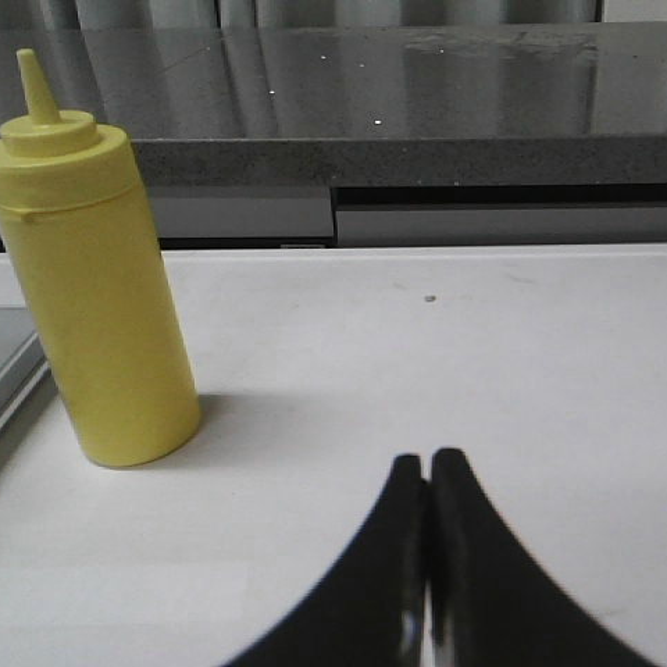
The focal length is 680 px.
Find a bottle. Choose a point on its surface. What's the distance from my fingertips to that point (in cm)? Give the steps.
Where the fingertips would meet: at (445, 505), depth: about 11.7 cm
Bottle: at (66, 191), depth: about 27.9 cm
Ahead = object depth - fingertip depth = 27.9 - 11.7 = 16.2 cm
Right of the fingertips: about -14.9 cm
Down from the fingertips: about -8.3 cm
Straight-line distance = sqrt(ahead^2 + right^2 + down^2) = sqrt(16.2^2 + (-14.9)^2 + (-8.3)^2) = 23.5 cm
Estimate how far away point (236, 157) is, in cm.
53.9
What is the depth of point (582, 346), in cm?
44.6
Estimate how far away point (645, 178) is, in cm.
54.2
